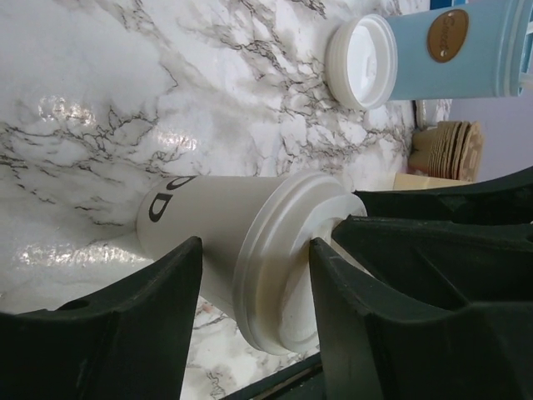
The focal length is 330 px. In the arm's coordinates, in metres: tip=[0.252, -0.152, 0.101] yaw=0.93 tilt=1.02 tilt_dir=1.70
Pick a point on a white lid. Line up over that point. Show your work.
White lid: pixel (361, 57)
Going straight down, the gripper lands at: (254, 245)
Offset right in the picture ≈ 0.243 m
Offset up in the picture ≈ 0.123 m
Picture right, in the arm's axes = (cos(yaw), sin(yaw)) = (cos(0.93), sin(0.93)) = (0.598, 0.802)
Picture up, in the arm's axes = (-sin(yaw), cos(yaw)) = (-0.802, 0.598)
Move = offset right × picture right + offset up × picture up = 0.243 × (0.598, 0.802) + 0.123 × (-0.802, 0.598) = (0.047, 0.268) m
Target = tip + move = (0.252, -0.152) + (0.047, 0.268) = (0.299, 0.116) m
Distance to move = √(0.047² + 0.268²) = 0.272 m
Lined up before moving (within 0.02 m)? 0.272 ≥ 0.02, so no
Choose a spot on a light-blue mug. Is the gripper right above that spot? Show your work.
Light-blue mug: pixel (489, 67)
Going straight down, the gripper lands at: (254, 245)
Offset right in the picture ≈ 0.323 m
Offset up in the picture ≈ 0.111 m
Picture right, in the arm's axes = (cos(yaw), sin(yaw)) = (cos(0.93), sin(0.93)) = (0.598, 0.802)
Picture up, in the arm's axes = (-sin(yaw), cos(yaw)) = (-0.802, 0.598)
Move = offset right × picture right + offset up × picture up = 0.323 × (0.598, 0.802) + 0.111 × (-0.802, 0.598) = (0.104, 0.325) m
Target = tip + move = (0.252, -0.152) + (0.104, 0.325) = (0.356, 0.173) m
Distance to move = √(0.104² + 0.325²) = 0.341 m
Lined up (within 0.02 m)? 0.341 ≥ 0.02, so no
